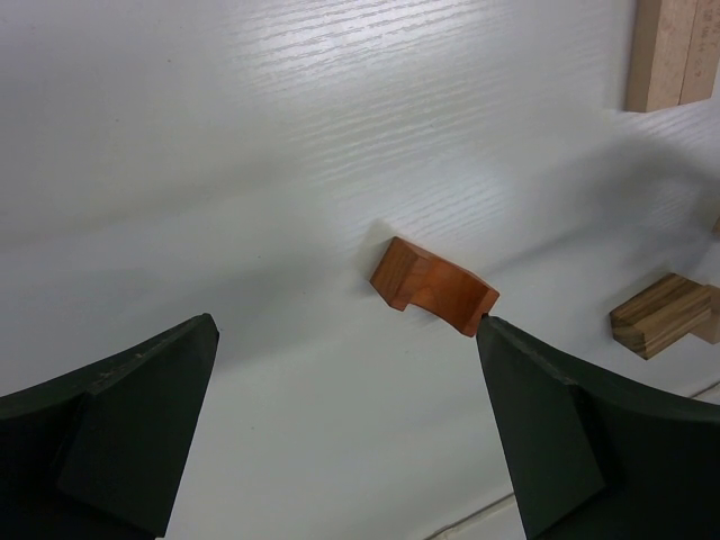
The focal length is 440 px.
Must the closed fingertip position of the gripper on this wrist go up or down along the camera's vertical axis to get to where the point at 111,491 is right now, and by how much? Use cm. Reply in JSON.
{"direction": "down", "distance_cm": 2.7}

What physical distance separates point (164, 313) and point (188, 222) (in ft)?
0.153

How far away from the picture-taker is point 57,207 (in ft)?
0.580

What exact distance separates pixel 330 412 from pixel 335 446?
2.9cm

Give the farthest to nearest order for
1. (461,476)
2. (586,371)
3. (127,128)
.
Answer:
(461,476) > (127,128) > (586,371)

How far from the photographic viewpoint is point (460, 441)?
0.319 metres

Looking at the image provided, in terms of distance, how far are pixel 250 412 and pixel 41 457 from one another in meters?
0.184

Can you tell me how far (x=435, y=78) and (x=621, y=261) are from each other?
192 mm

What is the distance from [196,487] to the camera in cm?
25.5

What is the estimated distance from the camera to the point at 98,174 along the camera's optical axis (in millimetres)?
177

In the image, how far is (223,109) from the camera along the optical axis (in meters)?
0.183

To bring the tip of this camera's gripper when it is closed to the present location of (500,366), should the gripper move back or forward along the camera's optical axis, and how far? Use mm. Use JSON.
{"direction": "back", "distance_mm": 21}

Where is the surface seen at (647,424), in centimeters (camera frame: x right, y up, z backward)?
(4.0, -2.2, -6.2)

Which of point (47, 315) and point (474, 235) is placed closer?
point (47, 315)

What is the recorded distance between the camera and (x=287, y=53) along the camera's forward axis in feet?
0.601

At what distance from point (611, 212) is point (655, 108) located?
0.213 ft

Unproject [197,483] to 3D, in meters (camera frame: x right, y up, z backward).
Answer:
(-0.097, -0.124, -0.254)

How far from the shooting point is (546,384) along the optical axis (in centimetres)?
9.6

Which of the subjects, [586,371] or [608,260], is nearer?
[586,371]

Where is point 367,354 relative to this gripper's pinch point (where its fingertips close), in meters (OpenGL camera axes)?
(0.009, -0.031, -0.110)

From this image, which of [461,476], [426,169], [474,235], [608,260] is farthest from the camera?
[461,476]

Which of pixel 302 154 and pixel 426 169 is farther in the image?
pixel 426 169

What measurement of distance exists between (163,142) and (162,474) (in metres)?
0.129

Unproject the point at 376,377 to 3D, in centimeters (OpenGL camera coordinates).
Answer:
(0.7, -6.5, -26.8)

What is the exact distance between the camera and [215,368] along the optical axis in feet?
0.751

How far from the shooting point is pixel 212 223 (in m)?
0.200

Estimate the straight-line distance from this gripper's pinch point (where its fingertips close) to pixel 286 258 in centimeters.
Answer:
8.0
